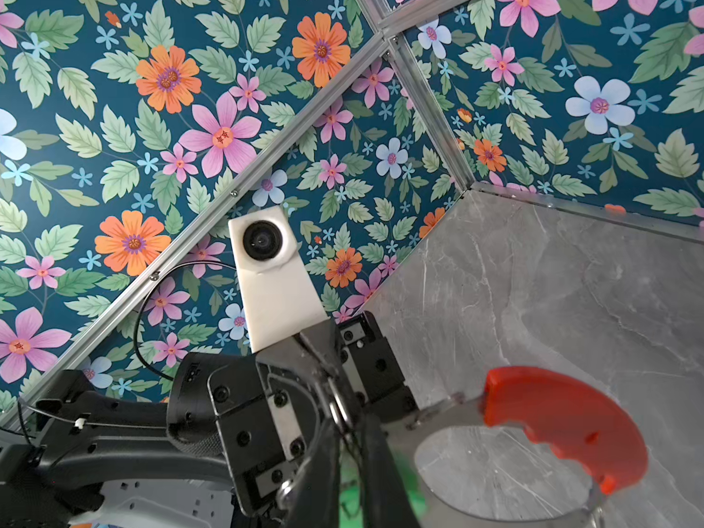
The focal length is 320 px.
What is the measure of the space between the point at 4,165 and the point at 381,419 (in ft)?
2.268

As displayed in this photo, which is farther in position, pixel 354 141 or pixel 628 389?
pixel 354 141

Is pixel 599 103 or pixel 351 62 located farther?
pixel 351 62

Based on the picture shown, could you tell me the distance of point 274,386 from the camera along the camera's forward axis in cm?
15.8

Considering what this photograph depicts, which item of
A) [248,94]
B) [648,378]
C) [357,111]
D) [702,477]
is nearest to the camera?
[702,477]

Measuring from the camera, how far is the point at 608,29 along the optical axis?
1.209 ft

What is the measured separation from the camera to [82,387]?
31.2 cm

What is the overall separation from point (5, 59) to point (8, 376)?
51.1 cm

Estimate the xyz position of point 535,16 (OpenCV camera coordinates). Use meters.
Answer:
(0.247, -0.314, 0.418)

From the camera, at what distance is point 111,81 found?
510 mm

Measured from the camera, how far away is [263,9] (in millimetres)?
557

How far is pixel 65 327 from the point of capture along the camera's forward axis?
59.9 cm

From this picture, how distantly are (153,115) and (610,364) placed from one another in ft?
2.582

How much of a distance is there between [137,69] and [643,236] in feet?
2.771

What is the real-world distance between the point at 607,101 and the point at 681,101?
0.260 feet

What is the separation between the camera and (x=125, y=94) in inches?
20.56

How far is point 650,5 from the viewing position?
325 mm

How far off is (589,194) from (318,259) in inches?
21.83

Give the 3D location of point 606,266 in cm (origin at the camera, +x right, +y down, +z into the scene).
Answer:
(38.7, 0.3, 49.0)

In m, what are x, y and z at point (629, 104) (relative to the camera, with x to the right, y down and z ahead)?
(0.364, -0.197, 0.413)

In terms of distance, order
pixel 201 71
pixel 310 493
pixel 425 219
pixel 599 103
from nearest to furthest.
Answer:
pixel 310 493 → pixel 599 103 → pixel 201 71 → pixel 425 219

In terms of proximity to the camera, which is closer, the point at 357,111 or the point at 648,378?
the point at 648,378

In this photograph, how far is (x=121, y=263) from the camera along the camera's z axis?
0.602 metres
